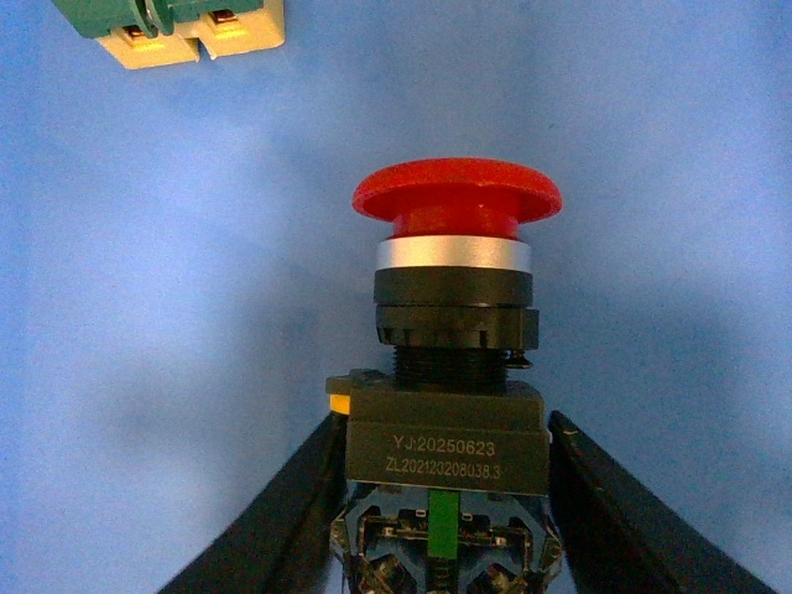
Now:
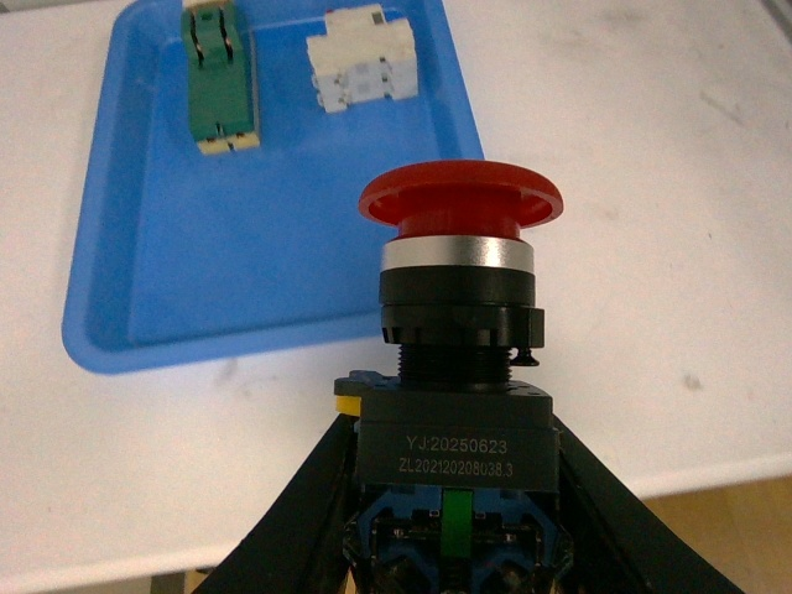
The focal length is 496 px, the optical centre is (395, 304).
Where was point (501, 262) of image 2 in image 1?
moved
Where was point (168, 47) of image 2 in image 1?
out of view
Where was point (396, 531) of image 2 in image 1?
moved
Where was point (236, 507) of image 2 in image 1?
out of view
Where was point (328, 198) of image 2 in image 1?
hidden
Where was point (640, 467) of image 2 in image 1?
out of view
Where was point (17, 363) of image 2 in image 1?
out of view
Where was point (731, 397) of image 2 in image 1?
out of view
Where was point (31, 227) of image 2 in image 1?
out of view
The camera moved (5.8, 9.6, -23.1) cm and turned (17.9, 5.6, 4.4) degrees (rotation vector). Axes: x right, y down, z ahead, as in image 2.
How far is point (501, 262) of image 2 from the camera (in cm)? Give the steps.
In image 1: it moved, so can't triangulate
Depth ≈ 7.9 cm
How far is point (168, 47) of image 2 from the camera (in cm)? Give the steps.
In image 1: out of view, so can't triangulate
Depth ≈ 42.0 cm
